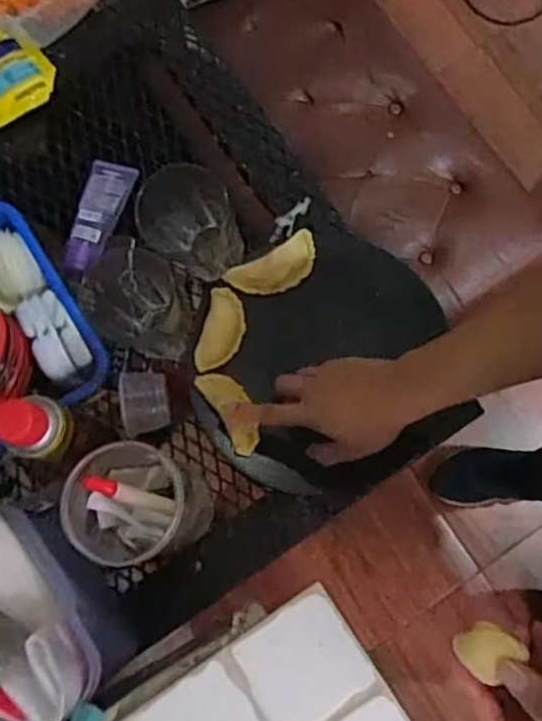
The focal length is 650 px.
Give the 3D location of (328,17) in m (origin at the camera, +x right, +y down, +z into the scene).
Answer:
(0.099, -0.585, 1.103)

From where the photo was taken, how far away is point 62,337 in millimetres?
645

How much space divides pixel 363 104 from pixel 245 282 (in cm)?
55.9

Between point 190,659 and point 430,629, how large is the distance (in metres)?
0.94

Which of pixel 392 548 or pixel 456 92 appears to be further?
pixel 456 92

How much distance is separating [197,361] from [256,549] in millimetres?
200

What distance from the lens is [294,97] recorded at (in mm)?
1077

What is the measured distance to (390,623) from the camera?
129.0cm

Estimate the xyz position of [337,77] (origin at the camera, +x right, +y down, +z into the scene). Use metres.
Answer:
(0.113, -0.478, 1.090)

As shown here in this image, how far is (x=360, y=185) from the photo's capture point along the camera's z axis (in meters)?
1.05

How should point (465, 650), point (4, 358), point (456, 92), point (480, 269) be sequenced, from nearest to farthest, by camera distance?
point (465, 650) → point (4, 358) → point (480, 269) → point (456, 92)

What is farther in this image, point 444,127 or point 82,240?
point 444,127

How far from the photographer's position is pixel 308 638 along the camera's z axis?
0.47 metres

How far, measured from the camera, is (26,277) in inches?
26.58

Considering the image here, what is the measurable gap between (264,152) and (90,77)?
0.23 meters

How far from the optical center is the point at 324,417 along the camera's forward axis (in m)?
0.59

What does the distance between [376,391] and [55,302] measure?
327 millimetres

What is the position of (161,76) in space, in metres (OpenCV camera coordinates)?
(-0.125, -0.329, 0.765)

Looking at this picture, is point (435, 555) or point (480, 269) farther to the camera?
point (435, 555)

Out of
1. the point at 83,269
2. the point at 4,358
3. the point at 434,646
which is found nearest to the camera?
the point at 4,358

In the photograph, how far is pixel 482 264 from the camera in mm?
1022

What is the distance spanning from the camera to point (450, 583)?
1.29m

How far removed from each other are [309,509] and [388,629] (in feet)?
2.53
